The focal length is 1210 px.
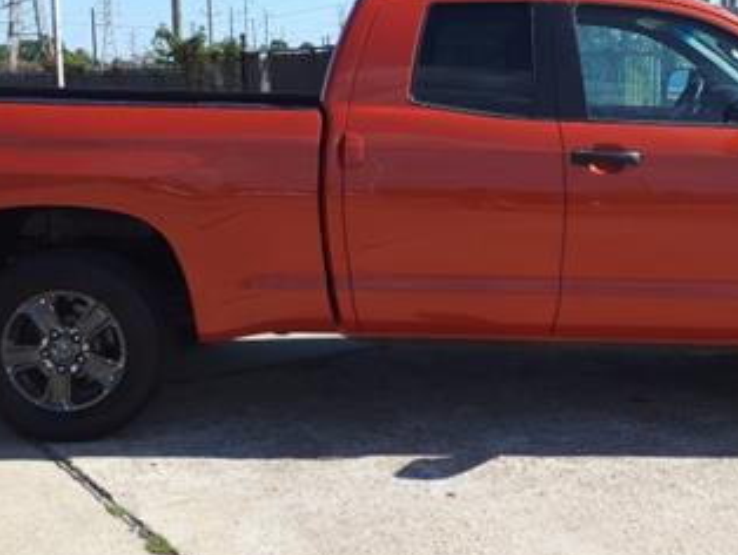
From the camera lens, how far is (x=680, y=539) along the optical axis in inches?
161

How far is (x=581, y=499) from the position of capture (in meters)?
4.48

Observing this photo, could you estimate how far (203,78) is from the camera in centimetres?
2932

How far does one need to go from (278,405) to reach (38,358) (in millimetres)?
1138

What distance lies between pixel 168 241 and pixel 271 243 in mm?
432

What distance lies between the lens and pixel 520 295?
4.98 metres

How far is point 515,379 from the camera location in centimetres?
607

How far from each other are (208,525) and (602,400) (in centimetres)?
212

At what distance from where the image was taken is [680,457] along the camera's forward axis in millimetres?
4900

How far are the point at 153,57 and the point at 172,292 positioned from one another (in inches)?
1386

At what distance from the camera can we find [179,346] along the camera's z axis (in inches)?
228

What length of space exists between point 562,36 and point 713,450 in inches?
71.9

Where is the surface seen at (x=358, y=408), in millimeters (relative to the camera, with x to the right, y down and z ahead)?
(-45, 604, 5707)

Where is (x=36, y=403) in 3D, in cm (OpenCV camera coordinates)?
(-139, 52, 527)

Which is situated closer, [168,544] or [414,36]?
[168,544]

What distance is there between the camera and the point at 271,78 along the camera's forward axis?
25301mm

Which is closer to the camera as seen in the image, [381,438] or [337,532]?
[337,532]

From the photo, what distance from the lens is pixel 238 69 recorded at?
27387 mm

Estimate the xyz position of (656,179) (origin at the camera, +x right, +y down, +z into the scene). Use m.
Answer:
(1.15, -0.39, 4.78)

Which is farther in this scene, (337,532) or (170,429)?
(170,429)

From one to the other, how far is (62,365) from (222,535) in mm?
1323
